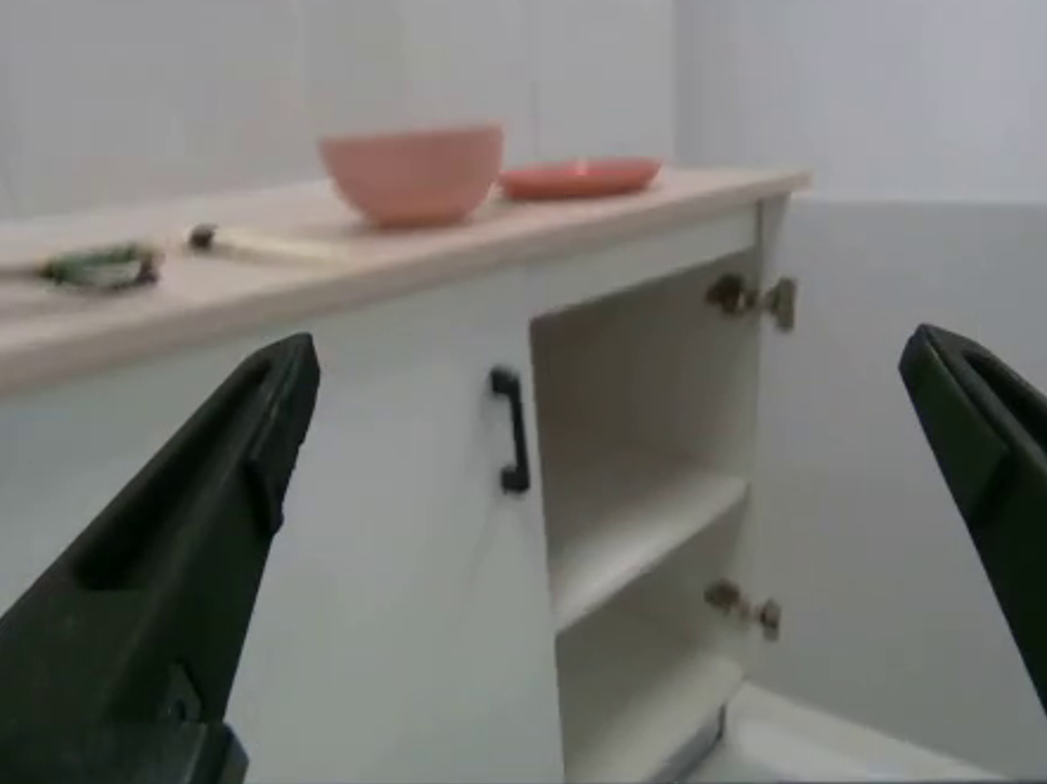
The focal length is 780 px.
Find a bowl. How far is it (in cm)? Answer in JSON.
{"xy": [413, 178], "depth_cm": 57.5}
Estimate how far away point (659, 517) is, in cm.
88.7
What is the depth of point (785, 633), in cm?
100.0
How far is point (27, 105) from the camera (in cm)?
83.8
